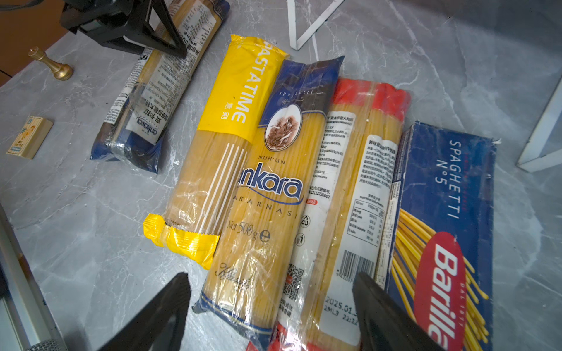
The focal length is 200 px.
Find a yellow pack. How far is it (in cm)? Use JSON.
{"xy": [186, 230], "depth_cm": 18.2}
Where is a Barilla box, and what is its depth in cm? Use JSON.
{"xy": [434, 265], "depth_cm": 14.2}
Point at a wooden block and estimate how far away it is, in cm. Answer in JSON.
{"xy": [39, 130], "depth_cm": 29.4}
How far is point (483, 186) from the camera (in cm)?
16.3
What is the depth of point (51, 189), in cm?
26.7
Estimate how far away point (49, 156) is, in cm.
28.8
